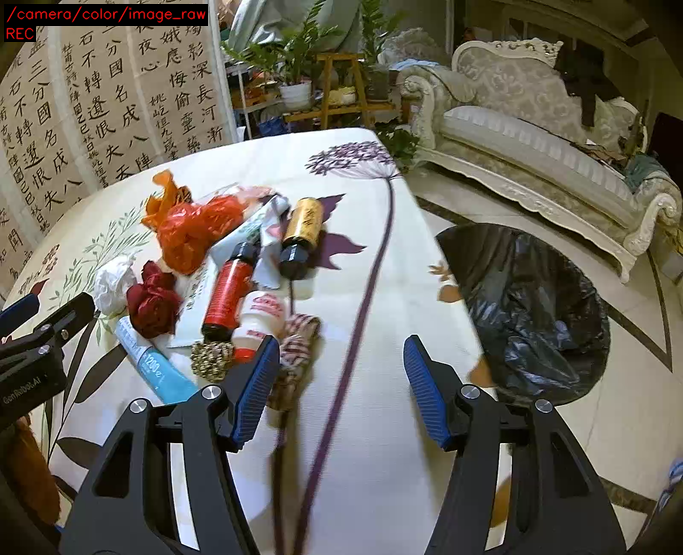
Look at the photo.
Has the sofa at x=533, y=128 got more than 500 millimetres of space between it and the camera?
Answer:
Yep.
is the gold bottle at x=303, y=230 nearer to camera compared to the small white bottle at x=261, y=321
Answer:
Nope.
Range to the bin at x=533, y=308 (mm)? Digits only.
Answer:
304
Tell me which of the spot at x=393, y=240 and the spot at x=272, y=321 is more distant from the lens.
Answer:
spot at x=393, y=240
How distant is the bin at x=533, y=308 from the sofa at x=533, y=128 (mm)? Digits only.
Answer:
1419
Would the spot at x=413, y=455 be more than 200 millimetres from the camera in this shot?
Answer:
Nope.
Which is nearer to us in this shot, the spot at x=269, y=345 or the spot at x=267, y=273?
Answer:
spot at x=269, y=345
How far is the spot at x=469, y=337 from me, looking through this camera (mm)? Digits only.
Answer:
139
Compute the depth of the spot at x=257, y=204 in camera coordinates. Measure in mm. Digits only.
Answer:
251
